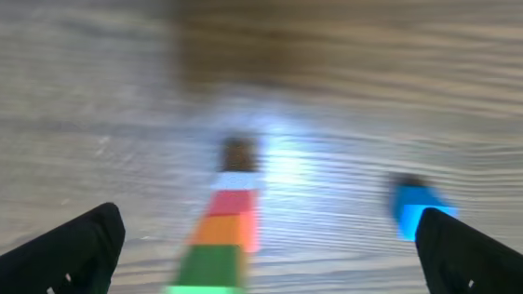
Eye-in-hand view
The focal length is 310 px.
Query: Left or right of the gripper: the green cube at <210, 270>?
Options: left | right
Result: left
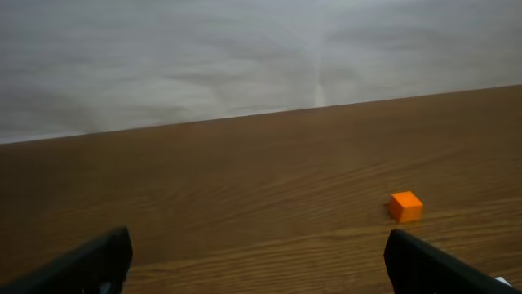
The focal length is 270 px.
Query: Left or right of the gripper: the small orange cube?
Options: left | right
Result: right
